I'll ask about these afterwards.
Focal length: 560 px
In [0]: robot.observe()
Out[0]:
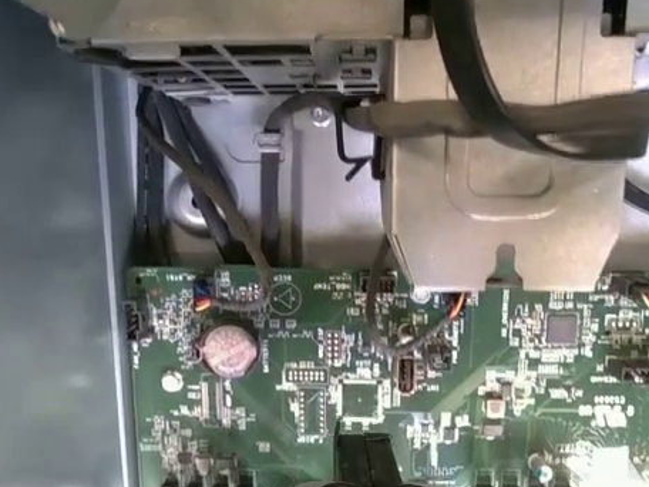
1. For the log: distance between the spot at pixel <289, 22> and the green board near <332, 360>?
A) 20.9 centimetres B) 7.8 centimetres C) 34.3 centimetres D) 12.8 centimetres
D
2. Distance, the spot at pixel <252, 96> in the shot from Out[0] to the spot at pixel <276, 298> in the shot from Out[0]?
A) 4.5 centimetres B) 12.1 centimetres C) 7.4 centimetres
C
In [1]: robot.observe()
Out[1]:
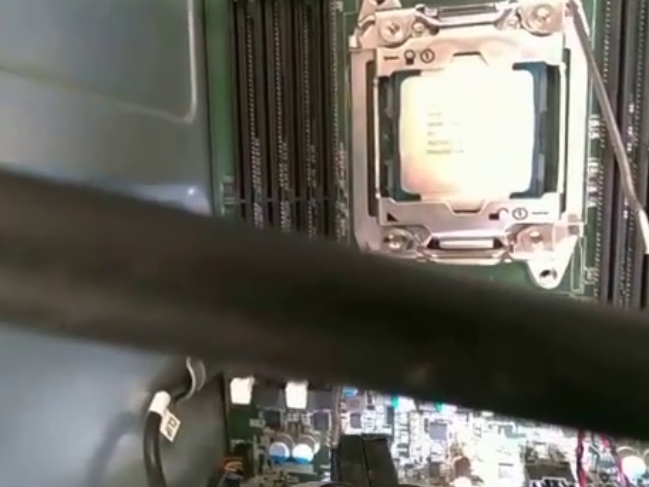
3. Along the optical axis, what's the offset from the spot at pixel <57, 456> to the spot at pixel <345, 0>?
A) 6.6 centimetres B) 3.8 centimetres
A
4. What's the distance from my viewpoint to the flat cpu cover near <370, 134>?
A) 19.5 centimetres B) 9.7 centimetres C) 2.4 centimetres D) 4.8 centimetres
A
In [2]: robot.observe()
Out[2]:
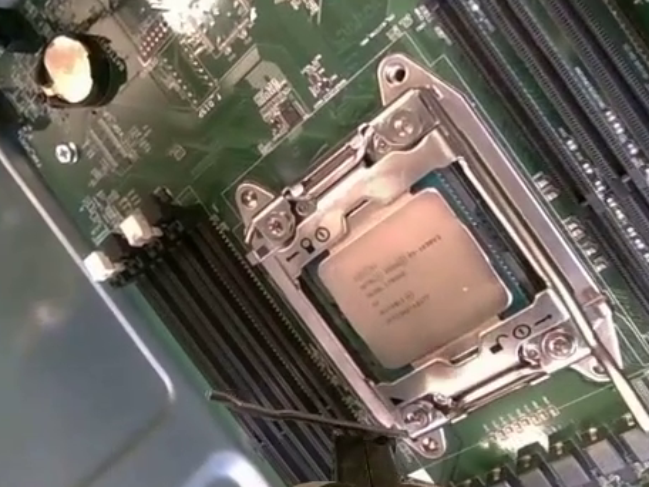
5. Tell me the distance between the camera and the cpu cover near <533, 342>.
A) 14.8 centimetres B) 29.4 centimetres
A
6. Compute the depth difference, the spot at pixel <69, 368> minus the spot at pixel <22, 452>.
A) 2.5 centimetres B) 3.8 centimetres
A
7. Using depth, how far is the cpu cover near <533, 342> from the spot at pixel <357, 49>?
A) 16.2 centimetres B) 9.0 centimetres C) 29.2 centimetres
B
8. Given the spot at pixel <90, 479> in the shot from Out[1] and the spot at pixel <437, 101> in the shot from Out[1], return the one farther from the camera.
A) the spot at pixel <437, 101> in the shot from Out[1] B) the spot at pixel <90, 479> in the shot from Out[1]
A
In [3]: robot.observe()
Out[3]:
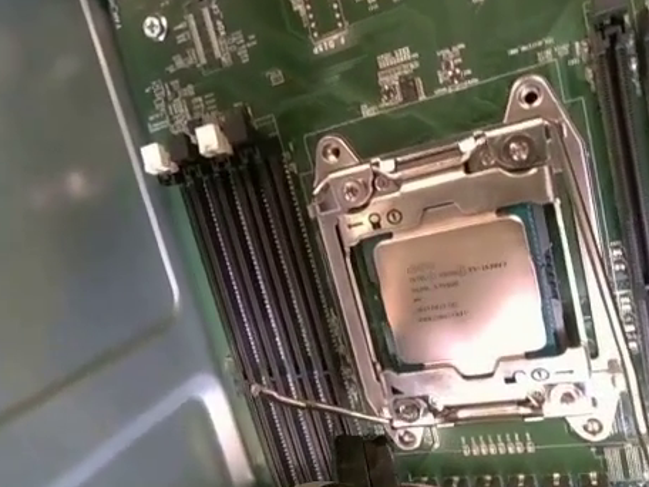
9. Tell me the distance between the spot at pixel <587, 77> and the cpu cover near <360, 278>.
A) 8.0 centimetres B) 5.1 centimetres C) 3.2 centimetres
A
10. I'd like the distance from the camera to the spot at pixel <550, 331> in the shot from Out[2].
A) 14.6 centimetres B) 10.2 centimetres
A
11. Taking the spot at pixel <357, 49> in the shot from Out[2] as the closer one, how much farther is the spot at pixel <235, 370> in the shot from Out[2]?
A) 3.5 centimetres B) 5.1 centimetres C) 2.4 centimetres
A
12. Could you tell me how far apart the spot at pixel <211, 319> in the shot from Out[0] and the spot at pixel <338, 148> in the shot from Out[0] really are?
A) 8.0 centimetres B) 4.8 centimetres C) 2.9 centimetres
A
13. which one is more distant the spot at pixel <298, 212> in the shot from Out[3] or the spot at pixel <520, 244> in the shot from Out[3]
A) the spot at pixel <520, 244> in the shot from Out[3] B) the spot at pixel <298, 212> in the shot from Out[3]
B
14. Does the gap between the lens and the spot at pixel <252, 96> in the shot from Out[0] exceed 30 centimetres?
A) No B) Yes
A
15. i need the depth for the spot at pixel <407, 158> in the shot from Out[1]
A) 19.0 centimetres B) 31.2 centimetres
A
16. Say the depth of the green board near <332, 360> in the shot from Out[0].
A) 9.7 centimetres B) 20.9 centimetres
B
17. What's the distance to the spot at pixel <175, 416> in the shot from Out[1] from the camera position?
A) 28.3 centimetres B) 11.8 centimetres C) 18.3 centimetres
C
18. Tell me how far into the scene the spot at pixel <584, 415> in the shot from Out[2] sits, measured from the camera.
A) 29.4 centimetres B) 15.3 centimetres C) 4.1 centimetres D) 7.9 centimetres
B
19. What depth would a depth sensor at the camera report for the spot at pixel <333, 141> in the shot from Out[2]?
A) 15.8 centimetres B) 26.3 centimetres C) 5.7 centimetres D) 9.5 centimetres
A
